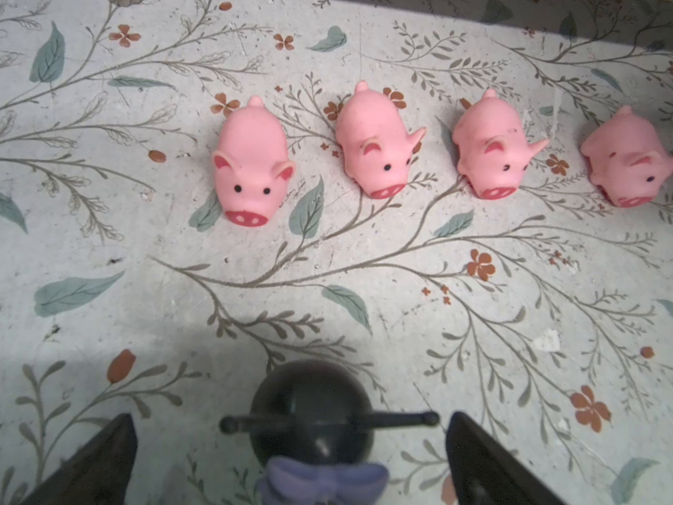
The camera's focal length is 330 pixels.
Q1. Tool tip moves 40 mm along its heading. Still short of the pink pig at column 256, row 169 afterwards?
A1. Yes.

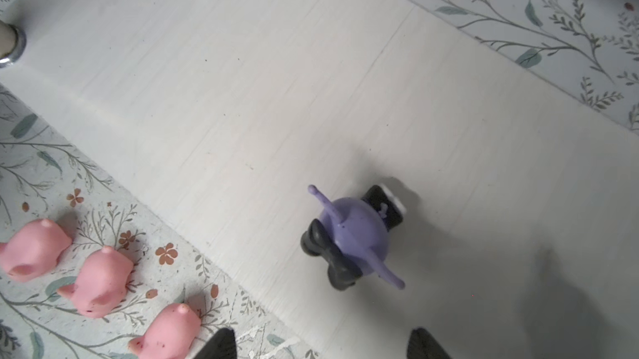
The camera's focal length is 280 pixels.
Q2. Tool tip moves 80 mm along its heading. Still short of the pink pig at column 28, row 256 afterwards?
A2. Yes.

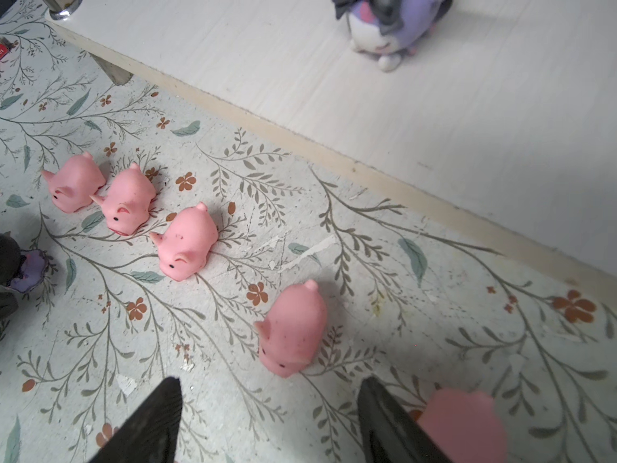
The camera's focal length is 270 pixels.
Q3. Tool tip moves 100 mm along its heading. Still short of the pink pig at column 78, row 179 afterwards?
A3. Yes.

